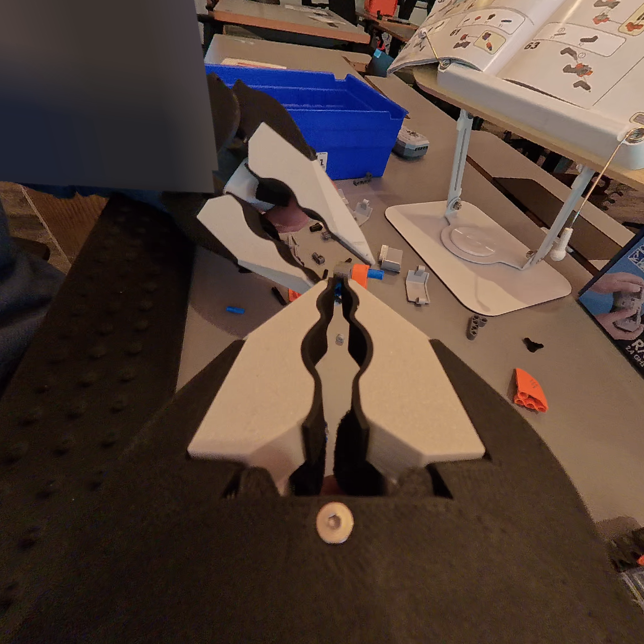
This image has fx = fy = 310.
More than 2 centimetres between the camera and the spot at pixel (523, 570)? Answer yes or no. yes
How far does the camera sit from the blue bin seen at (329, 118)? approximately 40.1 centimetres
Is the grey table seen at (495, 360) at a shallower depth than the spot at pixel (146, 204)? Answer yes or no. yes
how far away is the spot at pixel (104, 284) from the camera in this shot approximately 27.3 centimetres
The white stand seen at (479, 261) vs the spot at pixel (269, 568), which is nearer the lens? the spot at pixel (269, 568)
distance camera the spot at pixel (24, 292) approximately 27.4 centimetres
